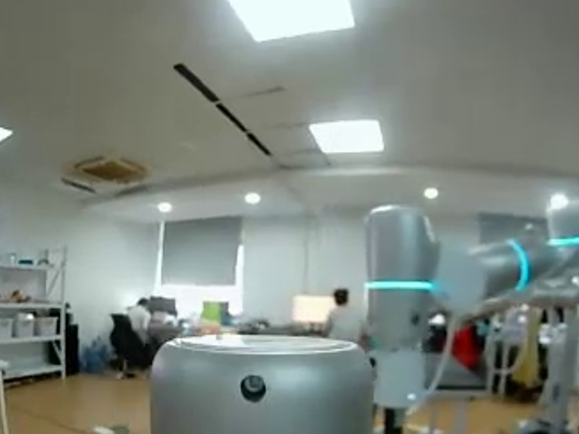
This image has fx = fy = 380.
> If you measured from the camera, would the point at (75, 342) or the point at (206, 282) be closer?
The point at (75, 342)
> What's the straight distance from the point at (206, 282) over to the point at (179, 261)?
About 1.8 feet
> At what distance from the camera does the point at (376, 89) appear?
About 8.8 feet
> closest to cam between the point at (365, 9) and the point at (183, 309)?
The point at (365, 9)
> The point at (544, 87) is less than 4 feet from camera, true? True or false?
False
> So how far away from us is the point at (179, 261) in this picture?
About 18.0 feet
> Between the point at (365, 9) and the point at (544, 87), how far is it?
About 4.8 feet
> Distance of the point at (75, 342) relative to the point at (183, 309)?
About 5.5 feet
